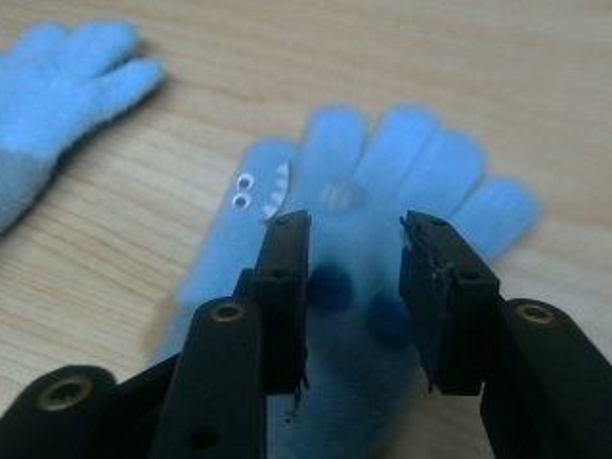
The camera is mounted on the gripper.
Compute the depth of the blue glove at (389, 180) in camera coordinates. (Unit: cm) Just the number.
11.9
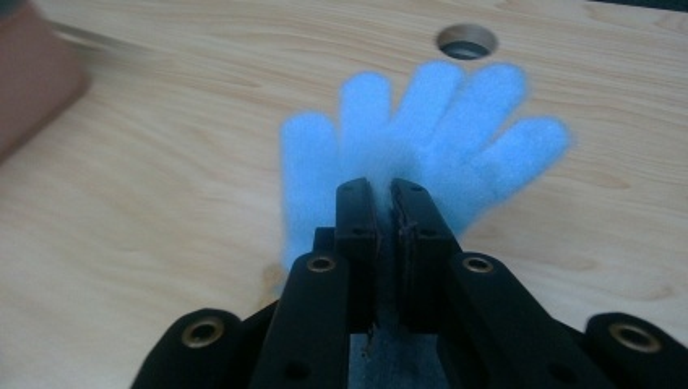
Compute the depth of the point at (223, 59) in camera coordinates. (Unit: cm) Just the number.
30.9
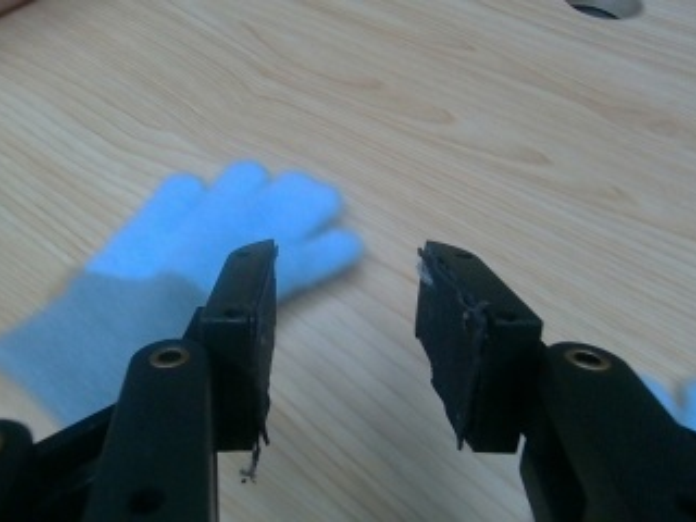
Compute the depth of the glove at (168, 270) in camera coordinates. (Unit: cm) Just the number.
16.1
